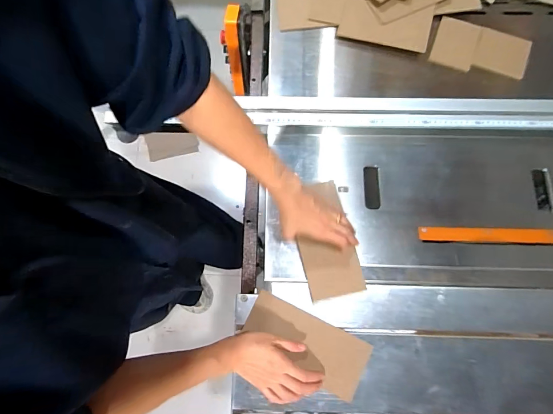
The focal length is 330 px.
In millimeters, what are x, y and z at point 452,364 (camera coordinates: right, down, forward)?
(301, 269, 564)

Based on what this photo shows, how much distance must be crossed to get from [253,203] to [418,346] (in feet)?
1.343

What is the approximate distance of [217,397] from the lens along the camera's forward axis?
1.226m

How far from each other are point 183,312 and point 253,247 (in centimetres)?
70.0

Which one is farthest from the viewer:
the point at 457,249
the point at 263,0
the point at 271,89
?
the point at 263,0

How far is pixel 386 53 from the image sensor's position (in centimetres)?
71.9

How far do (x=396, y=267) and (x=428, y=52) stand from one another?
1.540 ft

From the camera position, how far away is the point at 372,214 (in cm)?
63.3

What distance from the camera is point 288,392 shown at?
517mm

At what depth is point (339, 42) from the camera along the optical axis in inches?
28.63

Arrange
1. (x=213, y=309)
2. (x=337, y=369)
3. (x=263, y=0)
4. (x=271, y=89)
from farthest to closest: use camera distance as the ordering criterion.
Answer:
1. (x=213, y=309)
2. (x=263, y=0)
3. (x=271, y=89)
4. (x=337, y=369)

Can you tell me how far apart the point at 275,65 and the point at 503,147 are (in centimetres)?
49.5

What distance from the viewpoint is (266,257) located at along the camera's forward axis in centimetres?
61.2

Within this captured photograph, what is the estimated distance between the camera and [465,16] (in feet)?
2.477

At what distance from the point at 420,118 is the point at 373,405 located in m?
0.527

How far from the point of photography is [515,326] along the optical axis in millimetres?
583

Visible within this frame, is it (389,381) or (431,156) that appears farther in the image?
(431,156)

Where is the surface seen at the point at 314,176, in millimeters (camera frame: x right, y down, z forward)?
(74, -61, 651)

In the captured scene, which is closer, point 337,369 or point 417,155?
point 337,369

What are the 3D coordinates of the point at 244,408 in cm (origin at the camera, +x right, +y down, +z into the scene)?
(-5.5, 34.1, 54.7)

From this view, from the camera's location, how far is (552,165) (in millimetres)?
661

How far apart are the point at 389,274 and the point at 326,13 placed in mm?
571
